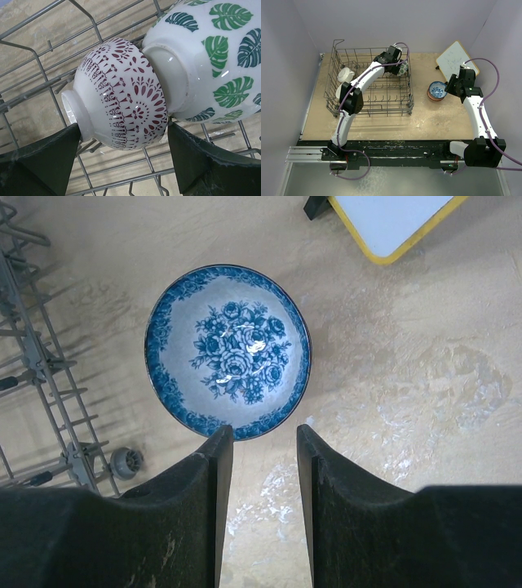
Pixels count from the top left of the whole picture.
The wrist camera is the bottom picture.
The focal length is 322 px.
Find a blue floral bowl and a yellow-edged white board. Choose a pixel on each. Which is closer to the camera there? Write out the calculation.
Blue floral bowl: pixel (227, 353), depth ≈ 25.9 cm
Yellow-edged white board: pixel (391, 221), depth ≈ 23.0 cm
Comparison: 23.0 < 25.9
Closer: yellow-edged white board
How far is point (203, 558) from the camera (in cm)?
8.3
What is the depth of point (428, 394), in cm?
28.8
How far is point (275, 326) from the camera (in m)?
0.241
